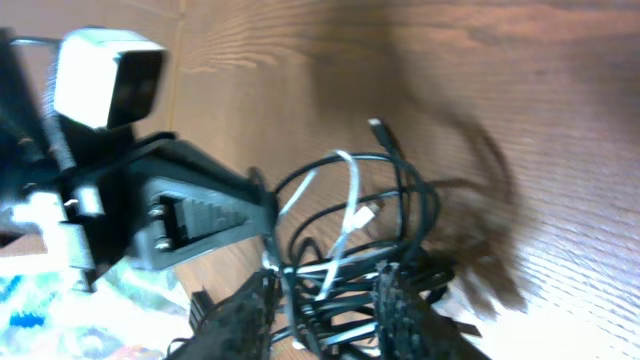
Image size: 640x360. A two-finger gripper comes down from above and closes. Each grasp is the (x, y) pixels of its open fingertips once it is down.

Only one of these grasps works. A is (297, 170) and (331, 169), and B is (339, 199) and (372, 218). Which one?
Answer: B

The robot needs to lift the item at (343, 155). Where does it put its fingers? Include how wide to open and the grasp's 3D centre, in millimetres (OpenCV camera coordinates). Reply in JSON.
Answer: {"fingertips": [[322, 146], [323, 184]], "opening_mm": 37, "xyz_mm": [6, -13, 310]}

